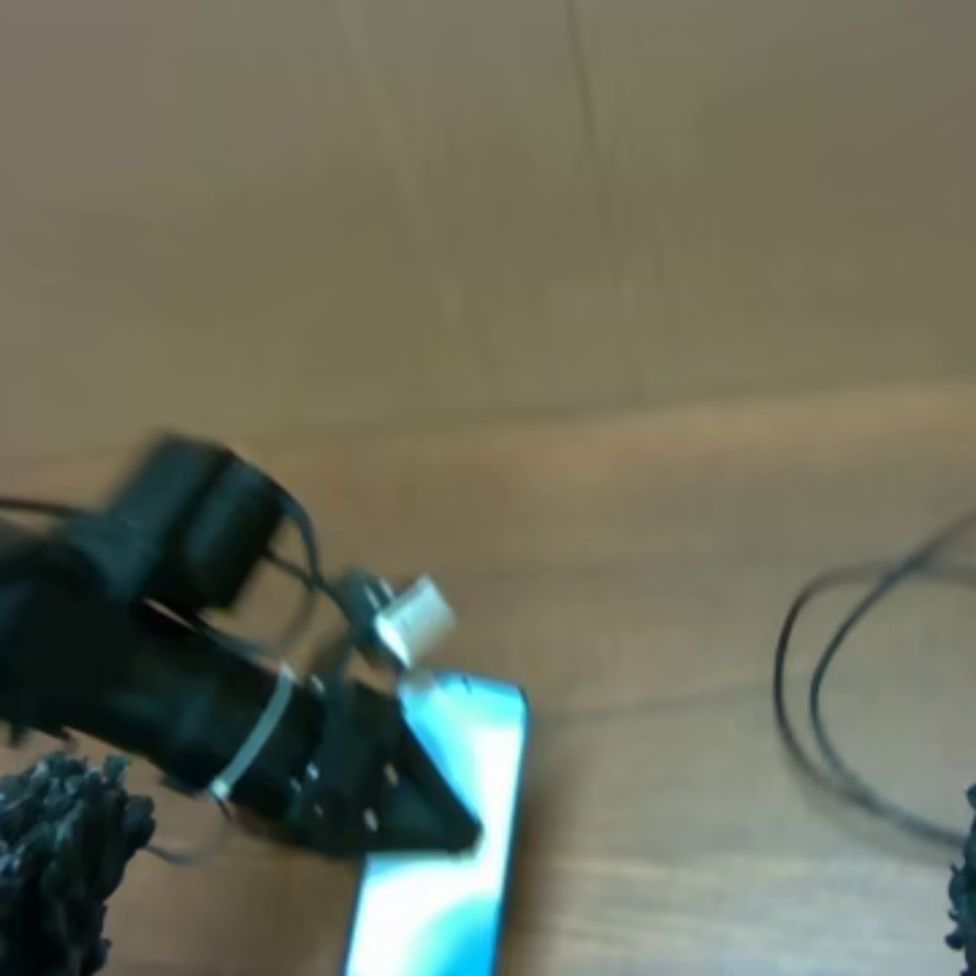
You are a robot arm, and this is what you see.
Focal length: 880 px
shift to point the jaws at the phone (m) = left: 0.06 and down: 0.28
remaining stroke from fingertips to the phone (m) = 0.21
